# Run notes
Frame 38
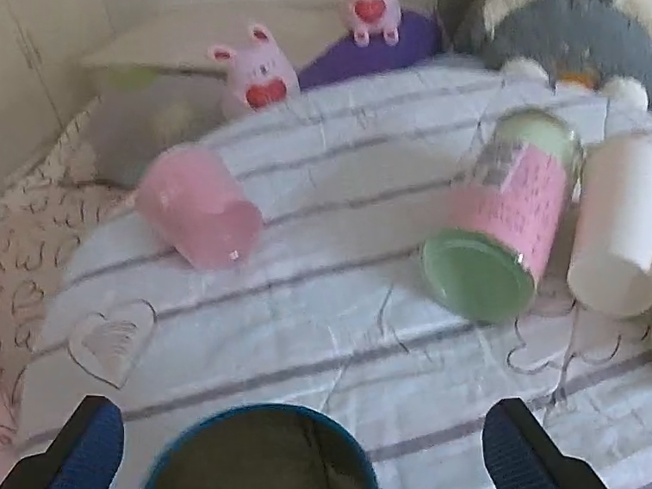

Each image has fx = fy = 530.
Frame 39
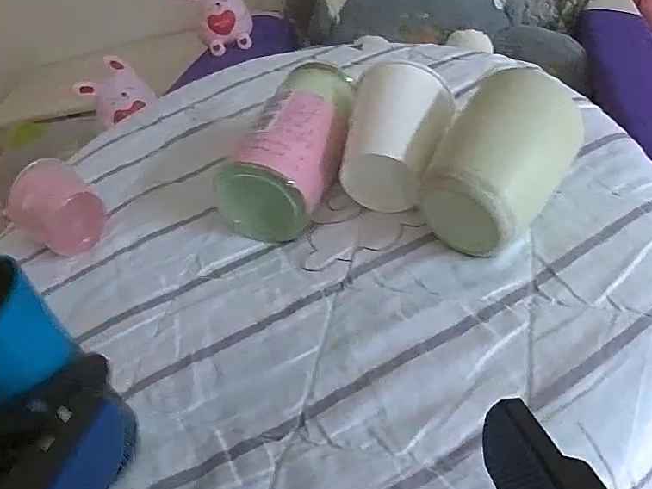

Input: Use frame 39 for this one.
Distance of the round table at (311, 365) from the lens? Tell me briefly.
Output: About 0.269 m from the camera.
